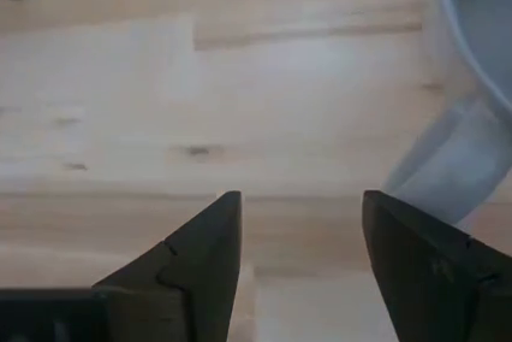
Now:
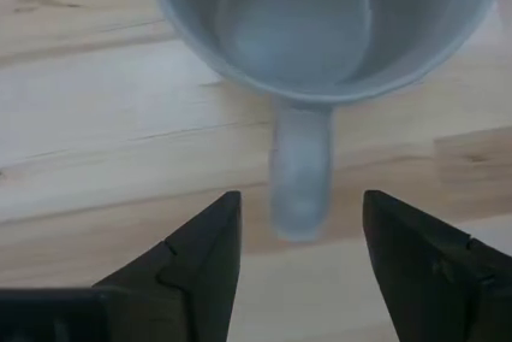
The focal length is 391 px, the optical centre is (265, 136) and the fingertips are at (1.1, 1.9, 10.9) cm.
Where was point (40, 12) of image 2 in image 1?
out of view
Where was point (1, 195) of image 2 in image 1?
[204, 171]
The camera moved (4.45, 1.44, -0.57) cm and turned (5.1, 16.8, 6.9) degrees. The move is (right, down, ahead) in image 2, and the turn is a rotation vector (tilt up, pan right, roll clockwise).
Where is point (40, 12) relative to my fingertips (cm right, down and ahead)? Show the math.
In image 1: out of view, so can't triangulate
Depth ≈ 19.6 cm
Right of the camera = (x - centre x) × depth / focal length = (40 - 265) × 19.6 / 391 = -11.3 cm
Down from the camera = (y - centre y) × depth / focal length = (12 - 136) × 19.6 / 391 = -6.2 cm
From the fingertips = (right, down, depth) - fingertips = (-11.3, -6.2, 19.6) - (1.1, 1.9, 10.9) = (-12.4, -8.1, 8.7) cm
Would the fingertips close on that exact spot? no
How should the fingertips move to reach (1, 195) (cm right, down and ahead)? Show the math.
In image 1: (204, 171)
Lens distortion: small
Corrected for the turn = (204, 171) rotated by (-5.1, -16.8, -6.9) degrees = (83, 227)
Disparity in x = 83 - 1 = 82 px
Pixels from centre = 83 - 265 = -182 px
Depth = (focal length × move right - pixels from centre × move ahead) / disparity = (391 × 4.45 - (-182) × (-0.57)) / 82 = (1739.95 - 103.74) / 82 = 1636.21 / 82 = 20.0 cm
Right of the camera ≈ -13.7 cm
Down from the camera ≈ 3.0 cm
From the fingertips = (right, down, depth) - fingertips = (-13.7, 3.0, 20.0) - (1.1, 1.9, 10.9) = (-14.8, 1.1, 9.1) cm
Would the fingertips close on that exact spot? no
